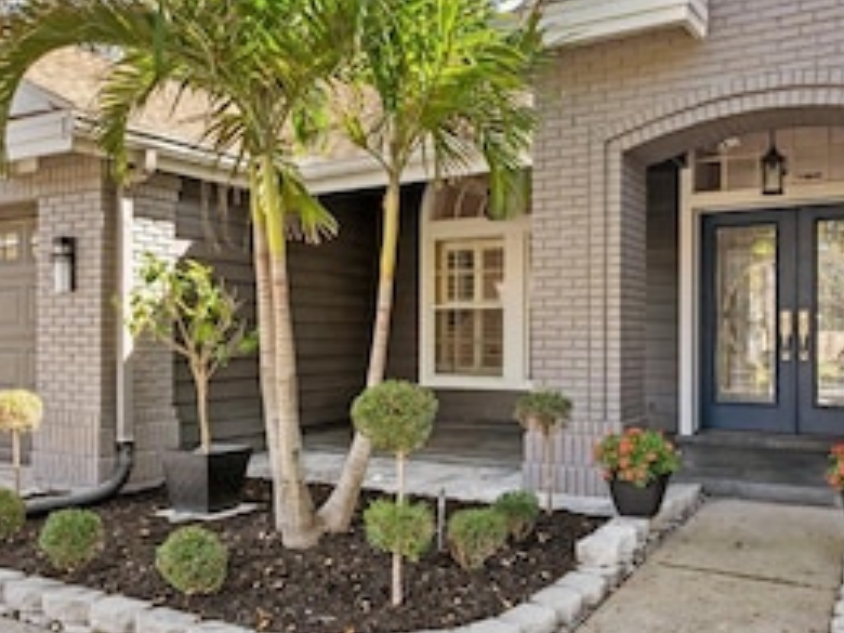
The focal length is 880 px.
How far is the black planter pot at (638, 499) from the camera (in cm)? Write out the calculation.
Opposite edges: (606, 481), (670, 481)
Physical size ≈ 38.5 cm
Size in the image = 670 - 606 = 64 px
Depth = focal length × physical size / size in the image = 880 × 38.5 / 64 = 529.4 cm
